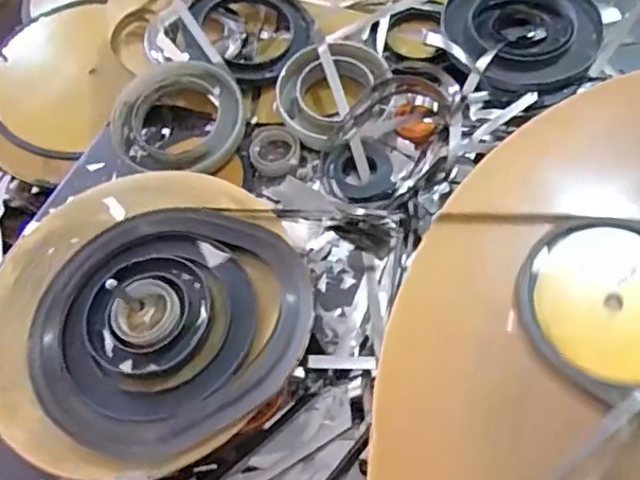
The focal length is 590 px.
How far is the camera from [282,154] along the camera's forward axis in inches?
26.90

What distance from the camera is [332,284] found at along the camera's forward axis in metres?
0.60

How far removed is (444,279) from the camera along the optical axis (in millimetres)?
523

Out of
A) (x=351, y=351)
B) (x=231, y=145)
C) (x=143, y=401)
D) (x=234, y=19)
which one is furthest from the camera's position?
(x=234, y=19)

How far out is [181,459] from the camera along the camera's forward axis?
0.49 m

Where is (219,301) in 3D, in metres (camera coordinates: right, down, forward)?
(-0.088, 0.055, 0.543)

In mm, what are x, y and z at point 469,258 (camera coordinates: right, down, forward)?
(136, 16, 528)

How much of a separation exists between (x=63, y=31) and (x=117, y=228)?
1.510 feet

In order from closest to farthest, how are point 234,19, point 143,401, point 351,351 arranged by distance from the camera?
1. point 143,401
2. point 351,351
3. point 234,19

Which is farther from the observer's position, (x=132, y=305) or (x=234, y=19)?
(x=234, y=19)

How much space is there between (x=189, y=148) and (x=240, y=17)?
0.708 feet

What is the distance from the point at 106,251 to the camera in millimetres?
573

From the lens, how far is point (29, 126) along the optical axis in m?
0.87

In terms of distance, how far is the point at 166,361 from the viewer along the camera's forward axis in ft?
1.72

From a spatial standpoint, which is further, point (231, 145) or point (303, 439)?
point (231, 145)

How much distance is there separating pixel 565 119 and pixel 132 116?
1.575ft

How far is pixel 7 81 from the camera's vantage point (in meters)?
0.89

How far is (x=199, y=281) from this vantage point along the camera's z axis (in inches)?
21.88

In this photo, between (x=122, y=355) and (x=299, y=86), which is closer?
(x=122, y=355)

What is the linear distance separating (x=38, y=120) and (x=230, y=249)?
0.46m

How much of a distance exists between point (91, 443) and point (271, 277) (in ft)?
0.66

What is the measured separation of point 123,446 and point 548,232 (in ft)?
1.35

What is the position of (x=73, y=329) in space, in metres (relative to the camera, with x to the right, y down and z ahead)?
(-0.213, 0.077, 0.540)
